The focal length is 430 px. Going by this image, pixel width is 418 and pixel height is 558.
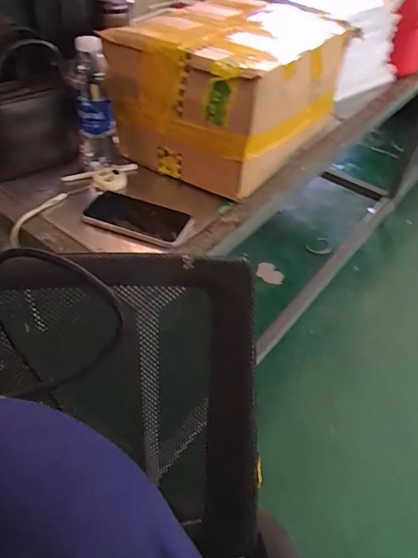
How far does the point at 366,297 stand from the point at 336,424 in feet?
1.610

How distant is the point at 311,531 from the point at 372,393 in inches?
18.28

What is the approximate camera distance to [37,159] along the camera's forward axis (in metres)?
0.734

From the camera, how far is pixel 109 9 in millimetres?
832

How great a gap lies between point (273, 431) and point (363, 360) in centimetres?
40.9

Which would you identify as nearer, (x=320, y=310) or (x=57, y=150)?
(x=57, y=150)

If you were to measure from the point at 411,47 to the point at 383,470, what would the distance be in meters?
1.102

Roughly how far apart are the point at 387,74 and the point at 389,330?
81.4 cm

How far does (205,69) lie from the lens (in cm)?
62.0

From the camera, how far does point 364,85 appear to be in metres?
1.093

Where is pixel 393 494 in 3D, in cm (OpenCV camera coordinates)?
(48.1, 56.2, 117.3)

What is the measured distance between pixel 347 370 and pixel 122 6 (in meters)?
1.176

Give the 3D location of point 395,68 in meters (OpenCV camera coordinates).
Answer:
(0.472, -0.536, 1.114)

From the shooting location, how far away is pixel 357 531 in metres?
1.098

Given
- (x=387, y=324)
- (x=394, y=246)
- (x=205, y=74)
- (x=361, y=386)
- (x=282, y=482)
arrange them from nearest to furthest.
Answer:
(x=205, y=74) → (x=282, y=482) → (x=361, y=386) → (x=387, y=324) → (x=394, y=246)

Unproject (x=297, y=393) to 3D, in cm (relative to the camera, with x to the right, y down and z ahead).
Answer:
(26.9, 34.7, 134.4)

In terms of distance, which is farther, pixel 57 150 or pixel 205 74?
pixel 57 150

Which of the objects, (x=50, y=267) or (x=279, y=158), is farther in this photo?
(x=279, y=158)

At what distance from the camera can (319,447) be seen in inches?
48.80

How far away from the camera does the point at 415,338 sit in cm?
150.3

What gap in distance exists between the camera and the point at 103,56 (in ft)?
2.145

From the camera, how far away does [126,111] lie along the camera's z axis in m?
0.708

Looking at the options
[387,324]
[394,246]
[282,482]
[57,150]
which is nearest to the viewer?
[57,150]
